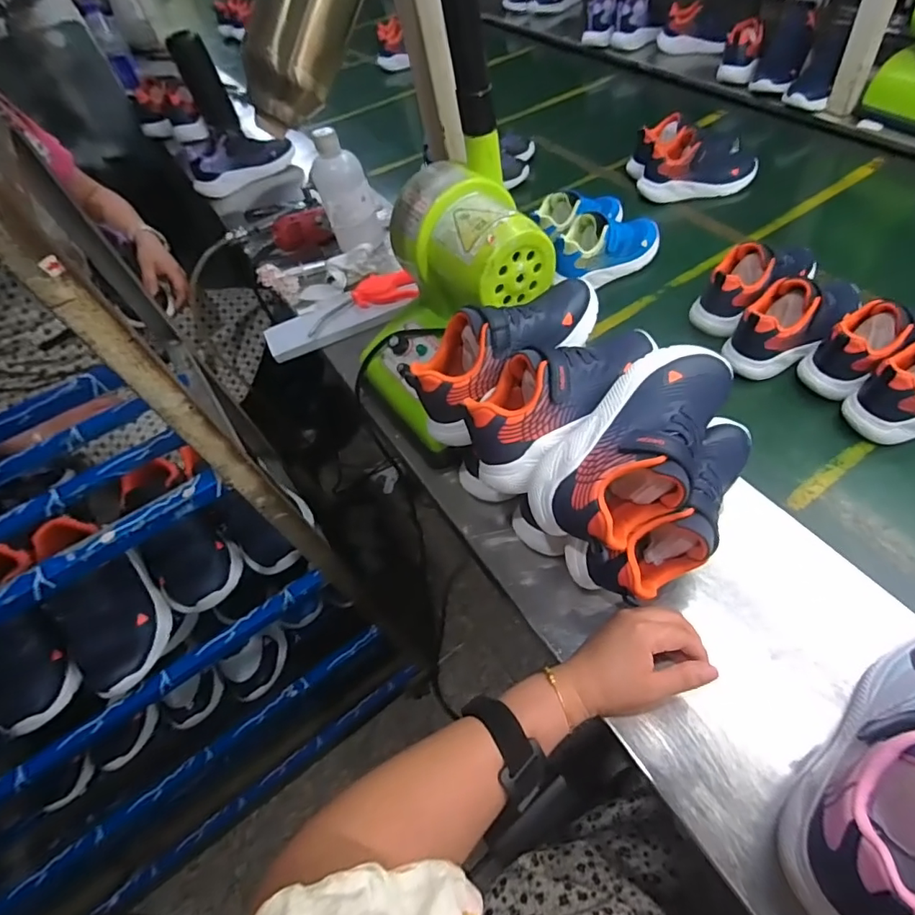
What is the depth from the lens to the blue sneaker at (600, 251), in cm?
78.9
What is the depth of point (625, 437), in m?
0.395
